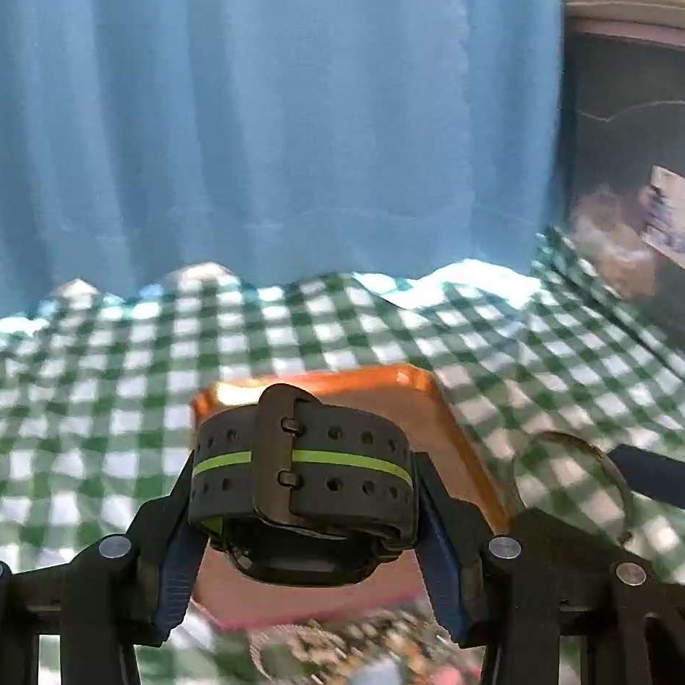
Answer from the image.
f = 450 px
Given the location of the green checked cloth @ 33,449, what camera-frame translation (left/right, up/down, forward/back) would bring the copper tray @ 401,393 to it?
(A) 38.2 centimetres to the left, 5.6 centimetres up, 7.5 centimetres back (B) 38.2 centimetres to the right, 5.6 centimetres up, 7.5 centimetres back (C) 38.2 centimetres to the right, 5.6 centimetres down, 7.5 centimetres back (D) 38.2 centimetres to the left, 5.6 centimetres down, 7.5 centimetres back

(D) 38.2 centimetres to the left, 5.6 centimetres down, 7.5 centimetres back

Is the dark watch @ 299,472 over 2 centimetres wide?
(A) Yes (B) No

(A) Yes

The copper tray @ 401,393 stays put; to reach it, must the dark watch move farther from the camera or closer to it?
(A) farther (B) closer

(A) farther

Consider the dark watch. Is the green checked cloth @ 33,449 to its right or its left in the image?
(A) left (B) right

(A) left

